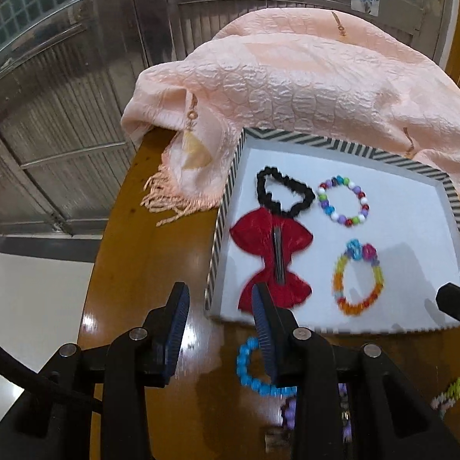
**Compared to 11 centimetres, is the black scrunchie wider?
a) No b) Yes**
a

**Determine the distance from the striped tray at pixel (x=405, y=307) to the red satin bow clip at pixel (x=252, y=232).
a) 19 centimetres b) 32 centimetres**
a

